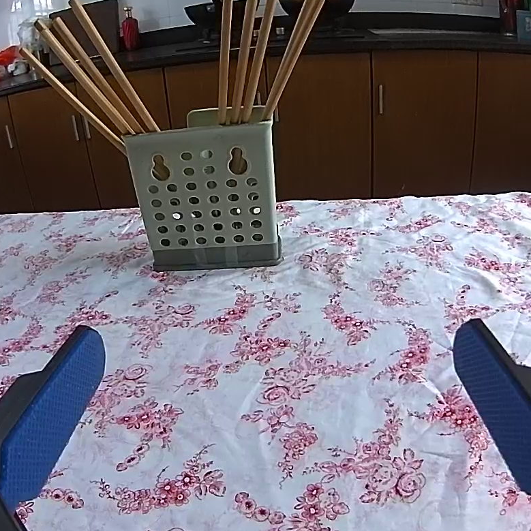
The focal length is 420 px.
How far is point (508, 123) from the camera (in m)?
1.408
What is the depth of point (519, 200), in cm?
47.8
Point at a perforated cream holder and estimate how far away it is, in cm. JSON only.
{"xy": [203, 179], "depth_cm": 35.1}
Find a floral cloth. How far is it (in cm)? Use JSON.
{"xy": [279, 465], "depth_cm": 20.0}
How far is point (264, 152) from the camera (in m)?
0.341
